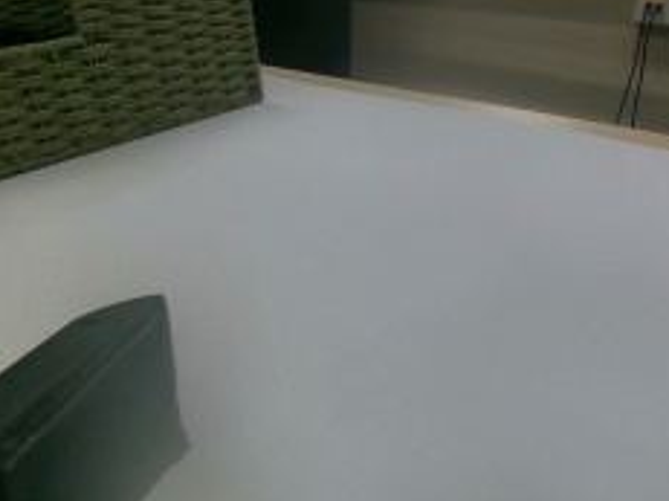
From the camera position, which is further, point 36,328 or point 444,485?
point 36,328

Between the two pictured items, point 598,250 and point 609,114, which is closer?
point 598,250

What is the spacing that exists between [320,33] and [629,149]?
1.165m

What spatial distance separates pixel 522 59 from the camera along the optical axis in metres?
1.562

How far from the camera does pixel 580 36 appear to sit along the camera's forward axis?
1.436 metres

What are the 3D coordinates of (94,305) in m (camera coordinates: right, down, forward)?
(-0.101, 0.024, 0.284)

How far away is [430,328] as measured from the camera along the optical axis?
0.252 metres

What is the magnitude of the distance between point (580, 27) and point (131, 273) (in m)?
1.410

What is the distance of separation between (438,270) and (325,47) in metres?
1.297

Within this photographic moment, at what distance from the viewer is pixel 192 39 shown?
0.494m

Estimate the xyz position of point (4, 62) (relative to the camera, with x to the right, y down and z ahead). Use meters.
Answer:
(-0.191, -0.110, 0.403)

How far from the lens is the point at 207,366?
0.243 m

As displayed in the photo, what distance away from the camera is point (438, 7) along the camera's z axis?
5.413 ft

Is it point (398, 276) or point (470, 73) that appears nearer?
point (398, 276)

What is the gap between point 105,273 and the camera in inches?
12.17

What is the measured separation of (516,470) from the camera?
0.184m

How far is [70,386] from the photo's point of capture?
7.1 cm

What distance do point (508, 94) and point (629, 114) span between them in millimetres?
325

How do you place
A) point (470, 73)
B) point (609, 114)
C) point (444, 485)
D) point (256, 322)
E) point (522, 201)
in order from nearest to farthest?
point (444, 485), point (256, 322), point (522, 201), point (609, 114), point (470, 73)

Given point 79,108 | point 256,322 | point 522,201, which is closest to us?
point 256,322

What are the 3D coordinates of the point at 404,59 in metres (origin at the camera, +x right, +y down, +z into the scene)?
(0.204, -0.543, 1.799)

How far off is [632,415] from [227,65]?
16.66 inches

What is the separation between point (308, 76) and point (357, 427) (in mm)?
514
